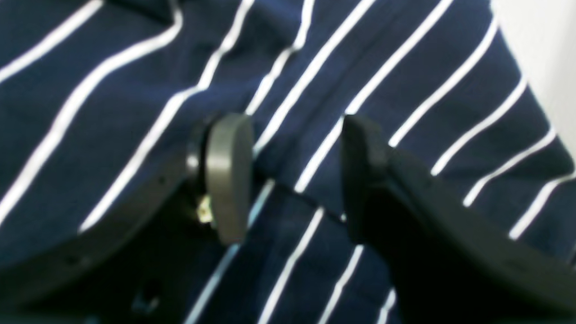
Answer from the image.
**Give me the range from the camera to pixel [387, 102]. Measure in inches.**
It's roughly 5.0 inches from the lens.

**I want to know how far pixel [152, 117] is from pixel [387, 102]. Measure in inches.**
About 3.6 inches, straight-line.

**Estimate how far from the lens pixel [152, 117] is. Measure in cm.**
I'd estimate 10.7 centimetres.

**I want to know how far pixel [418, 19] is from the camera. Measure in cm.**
Pixel [418, 19] sits about 12.9 centimetres away.

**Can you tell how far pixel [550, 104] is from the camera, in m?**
Maybe 0.185 metres.

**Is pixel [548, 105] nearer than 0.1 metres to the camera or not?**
nope

